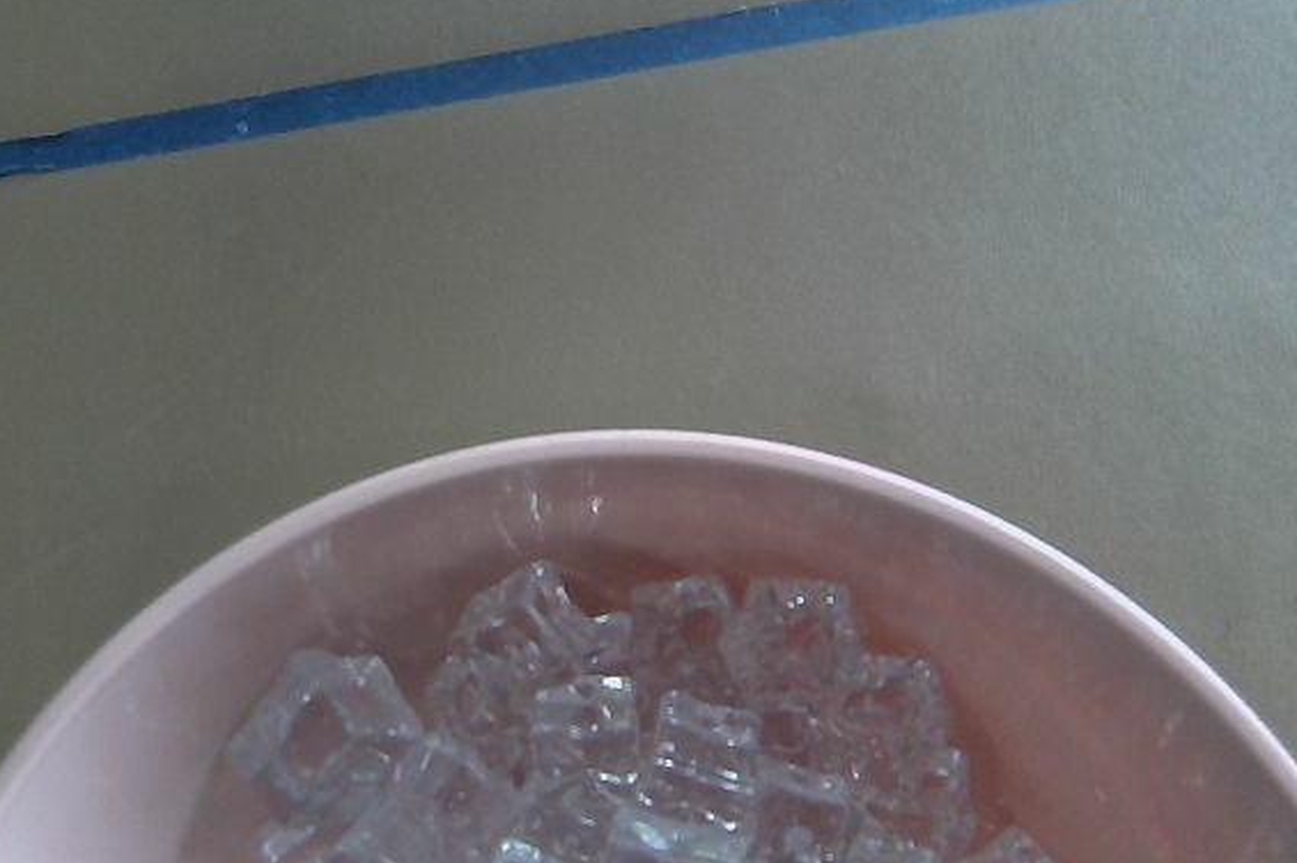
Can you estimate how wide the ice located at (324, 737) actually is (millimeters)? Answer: 28 millimeters.
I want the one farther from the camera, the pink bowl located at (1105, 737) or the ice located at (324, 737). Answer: The ice.
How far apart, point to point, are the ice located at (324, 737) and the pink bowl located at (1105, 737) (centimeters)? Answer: 13.1 centimeters.
